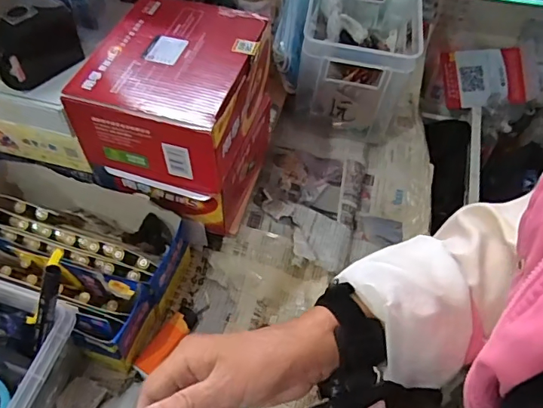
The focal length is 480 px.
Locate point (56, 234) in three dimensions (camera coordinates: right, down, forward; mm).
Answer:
(-238, 34, 527)

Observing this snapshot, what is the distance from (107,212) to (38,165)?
0.307ft

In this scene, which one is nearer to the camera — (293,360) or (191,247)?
(293,360)

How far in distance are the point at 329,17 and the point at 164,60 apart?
312 mm

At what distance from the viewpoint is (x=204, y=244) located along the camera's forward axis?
1.892 ft

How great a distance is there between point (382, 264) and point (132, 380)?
0.293 metres

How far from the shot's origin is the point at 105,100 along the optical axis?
422 mm

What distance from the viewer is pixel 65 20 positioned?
455 mm

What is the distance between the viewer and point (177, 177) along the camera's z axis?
47.6 cm

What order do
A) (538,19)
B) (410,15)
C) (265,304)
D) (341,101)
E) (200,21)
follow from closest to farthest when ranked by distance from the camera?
(200,21), (265,304), (341,101), (410,15), (538,19)

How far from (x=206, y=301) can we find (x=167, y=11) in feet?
1.043

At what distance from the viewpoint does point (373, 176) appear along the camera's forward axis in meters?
0.709

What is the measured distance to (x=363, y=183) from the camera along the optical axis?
710 mm

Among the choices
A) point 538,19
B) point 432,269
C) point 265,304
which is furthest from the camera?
point 538,19

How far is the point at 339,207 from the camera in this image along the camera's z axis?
648 millimetres

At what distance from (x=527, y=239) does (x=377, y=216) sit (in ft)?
1.244

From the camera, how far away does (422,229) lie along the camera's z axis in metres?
0.663

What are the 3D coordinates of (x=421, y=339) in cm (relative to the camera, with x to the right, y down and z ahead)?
(10.3, 9.4, 34.0)

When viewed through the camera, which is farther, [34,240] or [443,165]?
[443,165]

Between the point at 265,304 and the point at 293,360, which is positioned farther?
the point at 265,304

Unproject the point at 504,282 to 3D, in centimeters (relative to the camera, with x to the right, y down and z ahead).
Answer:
(16.8, 5.7, 35.8)

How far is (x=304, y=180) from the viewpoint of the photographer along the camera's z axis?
66.8 cm

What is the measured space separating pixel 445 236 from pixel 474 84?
67.8cm
